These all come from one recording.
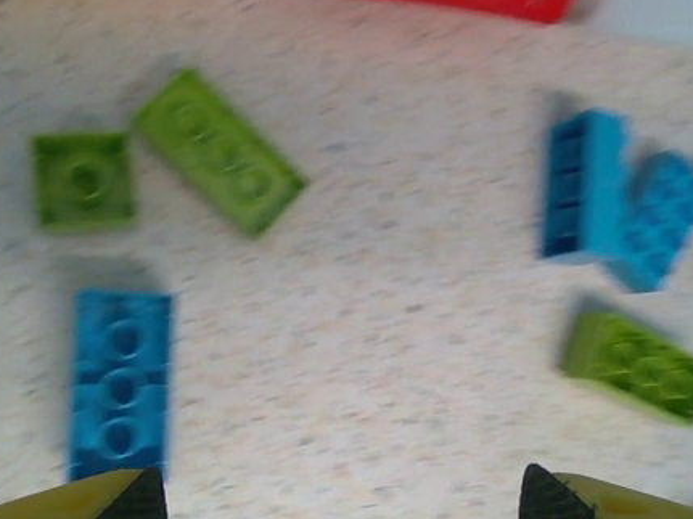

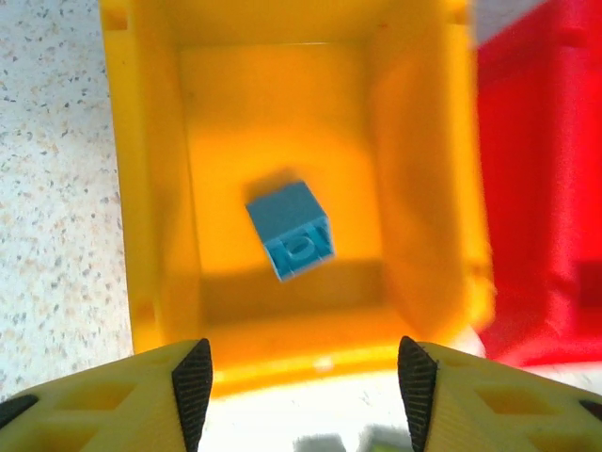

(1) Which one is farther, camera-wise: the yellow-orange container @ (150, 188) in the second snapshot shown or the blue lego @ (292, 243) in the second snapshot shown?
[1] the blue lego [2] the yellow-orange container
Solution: 1
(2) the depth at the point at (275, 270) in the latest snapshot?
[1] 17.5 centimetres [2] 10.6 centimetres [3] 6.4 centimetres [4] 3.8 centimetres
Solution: 1
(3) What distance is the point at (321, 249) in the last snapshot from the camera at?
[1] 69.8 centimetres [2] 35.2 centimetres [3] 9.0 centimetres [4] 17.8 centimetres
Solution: 4
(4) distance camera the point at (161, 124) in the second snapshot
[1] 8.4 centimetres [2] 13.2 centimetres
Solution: 2
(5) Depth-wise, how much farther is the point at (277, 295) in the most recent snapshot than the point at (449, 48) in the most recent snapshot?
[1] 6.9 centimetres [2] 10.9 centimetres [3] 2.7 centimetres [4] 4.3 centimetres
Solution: 1
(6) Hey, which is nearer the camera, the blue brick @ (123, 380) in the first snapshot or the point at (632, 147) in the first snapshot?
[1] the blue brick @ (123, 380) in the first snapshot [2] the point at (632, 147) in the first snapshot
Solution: 1
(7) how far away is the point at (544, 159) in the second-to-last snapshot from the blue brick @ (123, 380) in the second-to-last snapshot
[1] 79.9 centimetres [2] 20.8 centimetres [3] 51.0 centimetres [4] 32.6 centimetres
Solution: 2
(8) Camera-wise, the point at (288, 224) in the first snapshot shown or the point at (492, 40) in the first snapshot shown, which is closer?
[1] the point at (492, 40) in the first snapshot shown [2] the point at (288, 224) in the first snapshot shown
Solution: 2
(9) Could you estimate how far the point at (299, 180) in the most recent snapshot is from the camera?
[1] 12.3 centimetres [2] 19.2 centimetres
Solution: 2
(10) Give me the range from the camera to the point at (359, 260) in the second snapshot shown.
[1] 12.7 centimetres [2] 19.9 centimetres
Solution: 2
